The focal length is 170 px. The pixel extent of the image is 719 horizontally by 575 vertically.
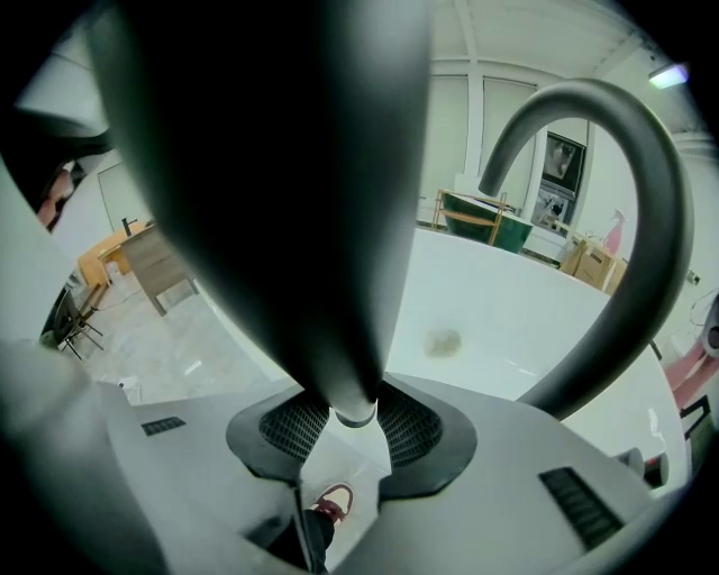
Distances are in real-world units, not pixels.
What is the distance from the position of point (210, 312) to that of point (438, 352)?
5.100ft

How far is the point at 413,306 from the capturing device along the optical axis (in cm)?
75.0

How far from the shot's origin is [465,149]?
1862mm

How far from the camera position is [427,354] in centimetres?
66.1

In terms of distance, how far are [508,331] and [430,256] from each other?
452 millimetres

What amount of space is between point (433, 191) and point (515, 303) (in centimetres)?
266.1

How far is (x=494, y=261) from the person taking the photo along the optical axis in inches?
20.54

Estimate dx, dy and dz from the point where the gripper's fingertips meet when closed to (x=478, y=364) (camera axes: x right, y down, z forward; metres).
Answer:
(0.518, 0.270, 0.491)

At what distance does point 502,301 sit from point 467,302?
13.8 centimetres

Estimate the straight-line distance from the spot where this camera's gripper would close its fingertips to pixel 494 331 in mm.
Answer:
753

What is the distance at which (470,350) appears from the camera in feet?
2.065

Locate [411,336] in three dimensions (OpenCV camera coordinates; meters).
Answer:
(0.245, 0.217, 0.734)

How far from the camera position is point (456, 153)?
1959 mm

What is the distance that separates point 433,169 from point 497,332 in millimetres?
2786

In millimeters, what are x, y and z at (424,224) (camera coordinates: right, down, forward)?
(1138, -1105, 2699)

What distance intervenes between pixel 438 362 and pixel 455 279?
347mm

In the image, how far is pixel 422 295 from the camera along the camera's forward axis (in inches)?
28.21

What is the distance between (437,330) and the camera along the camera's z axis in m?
0.683

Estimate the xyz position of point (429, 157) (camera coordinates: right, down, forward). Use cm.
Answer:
(115.1, -209.1, 220.1)

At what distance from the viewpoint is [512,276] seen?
494 mm
